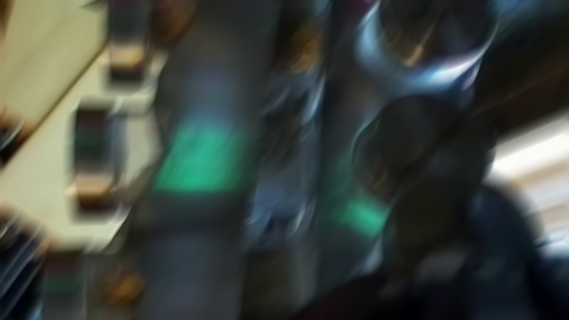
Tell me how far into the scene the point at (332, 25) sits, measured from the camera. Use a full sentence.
In this image, the depth of the point at (332, 25) is roughly 30.9 cm.
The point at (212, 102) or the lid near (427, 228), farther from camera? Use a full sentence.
Of the point at (212, 102) and the lid near (427, 228), the one sitting further away is the point at (212, 102).
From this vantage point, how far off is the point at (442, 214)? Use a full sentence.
The depth at the point at (442, 214) is 16.6 cm.
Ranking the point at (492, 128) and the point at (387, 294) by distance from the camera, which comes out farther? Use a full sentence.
Of the two, the point at (492, 128) and the point at (387, 294), the farther is the point at (492, 128).
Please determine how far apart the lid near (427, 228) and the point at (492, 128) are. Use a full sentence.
The lid near (427, 228) and the point at (492, 128) are 54.9 cm apart.
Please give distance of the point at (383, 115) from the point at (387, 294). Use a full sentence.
The direct distance between the point at (383, 115) and the point at (387, 294) works out to 13.1 cm.
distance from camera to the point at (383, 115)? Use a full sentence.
The z-distance from the camera to the point at (383, 115) is 24.0 cm.
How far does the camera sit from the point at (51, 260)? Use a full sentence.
The point at (51, 260) has a depth from the camera of 25.0 cm.
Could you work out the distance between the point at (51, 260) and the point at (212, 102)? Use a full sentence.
Taking depth into account, the point at (51, 260) and the point at (212, 102) are 8.2 cm apart.
